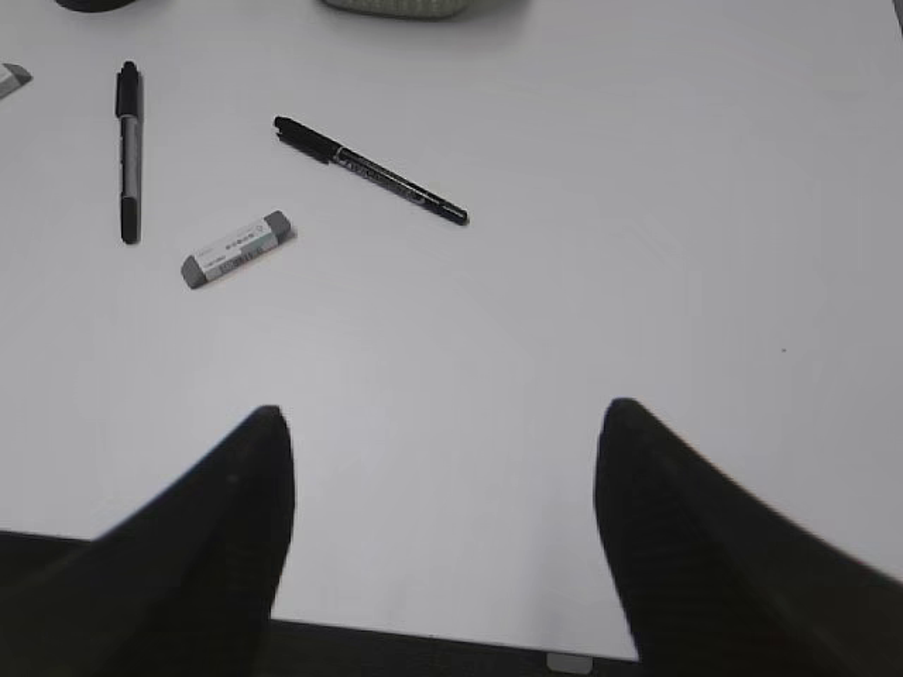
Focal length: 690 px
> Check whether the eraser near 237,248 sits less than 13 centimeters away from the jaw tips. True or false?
false
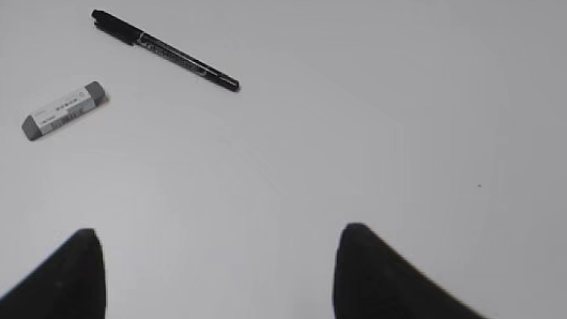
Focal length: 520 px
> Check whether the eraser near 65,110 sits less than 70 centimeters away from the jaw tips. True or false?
true
